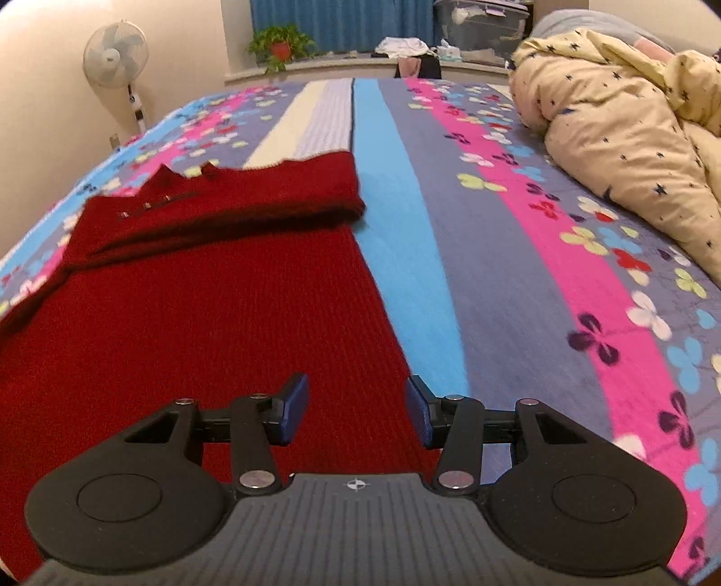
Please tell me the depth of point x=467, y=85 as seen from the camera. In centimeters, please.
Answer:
Approximately 118.1 centimeters.
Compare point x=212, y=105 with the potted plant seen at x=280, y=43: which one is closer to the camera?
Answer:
Should be point x=212, y=105.
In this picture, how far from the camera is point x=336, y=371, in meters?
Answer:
Estimated at 0.245 meters.
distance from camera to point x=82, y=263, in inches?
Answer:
About 13.5 inches from the camera.
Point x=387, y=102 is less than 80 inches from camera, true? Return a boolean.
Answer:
true
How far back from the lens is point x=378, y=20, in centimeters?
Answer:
180.9 centimeters from the camera.
